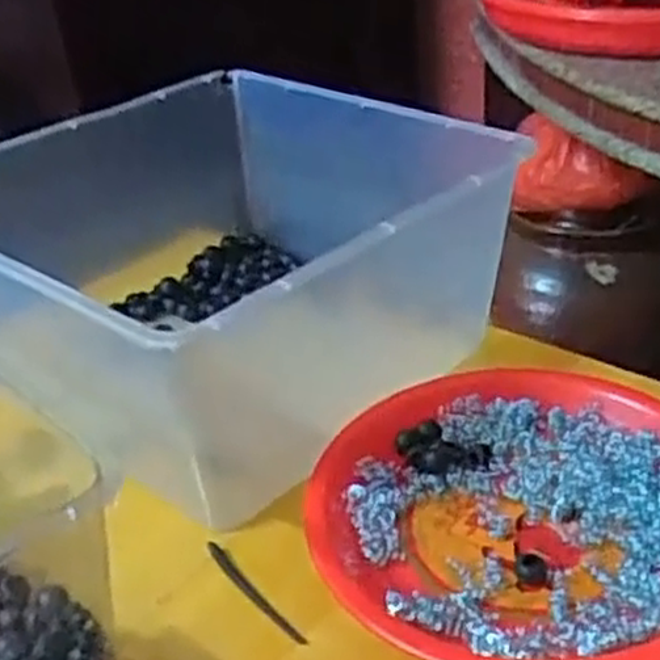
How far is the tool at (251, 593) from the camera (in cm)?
47.4
